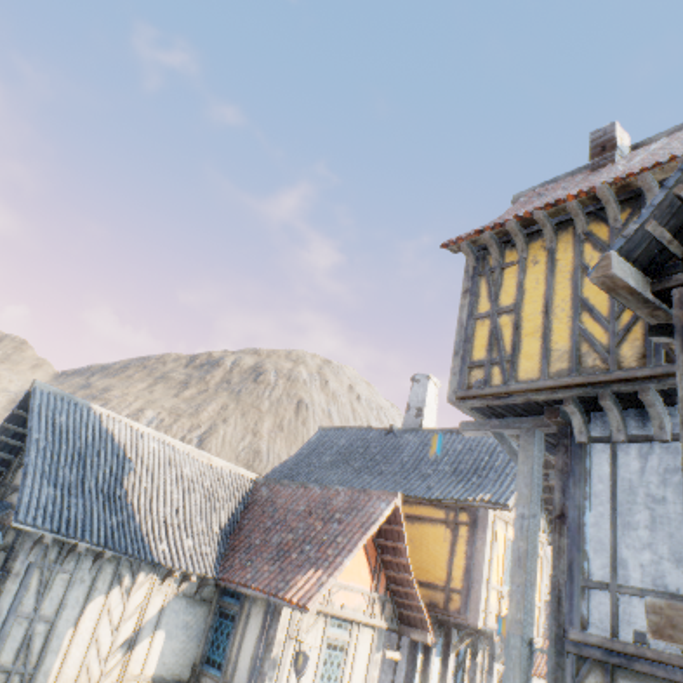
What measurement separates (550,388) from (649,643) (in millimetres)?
3051

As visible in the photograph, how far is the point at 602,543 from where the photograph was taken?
7.42 meters

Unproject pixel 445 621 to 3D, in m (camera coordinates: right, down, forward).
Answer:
(2.88, 7.89, 16.89)

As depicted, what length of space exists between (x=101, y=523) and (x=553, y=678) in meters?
9.13

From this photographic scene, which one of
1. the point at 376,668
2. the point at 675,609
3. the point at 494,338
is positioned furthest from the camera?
the point at 376,668

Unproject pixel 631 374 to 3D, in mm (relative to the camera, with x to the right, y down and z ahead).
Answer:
(3582, 373, 7298)

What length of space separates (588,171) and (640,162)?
116 inches

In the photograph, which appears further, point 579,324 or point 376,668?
point 376,668

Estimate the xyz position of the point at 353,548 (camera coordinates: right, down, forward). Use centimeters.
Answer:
(21, 473, 1340)

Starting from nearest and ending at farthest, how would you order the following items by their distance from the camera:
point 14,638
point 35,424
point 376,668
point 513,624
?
point 513,624
point 14,638
point 35,424
point 376,668

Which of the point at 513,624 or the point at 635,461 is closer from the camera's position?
the point at 635,461

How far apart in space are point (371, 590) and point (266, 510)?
11.6ft

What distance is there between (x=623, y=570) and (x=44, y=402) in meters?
12.2

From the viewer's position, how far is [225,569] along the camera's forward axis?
14184 mm

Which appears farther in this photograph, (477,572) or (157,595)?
(477,572)

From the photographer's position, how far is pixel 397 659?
17.2m

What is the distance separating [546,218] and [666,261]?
3.62 metres

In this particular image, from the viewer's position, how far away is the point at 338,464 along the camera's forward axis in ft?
70.9

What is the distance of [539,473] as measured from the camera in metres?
8.84

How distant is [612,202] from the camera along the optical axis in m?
8.35

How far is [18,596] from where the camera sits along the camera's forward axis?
1090cm

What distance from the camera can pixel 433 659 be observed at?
16.8m

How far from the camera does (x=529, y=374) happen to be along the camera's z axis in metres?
8.49
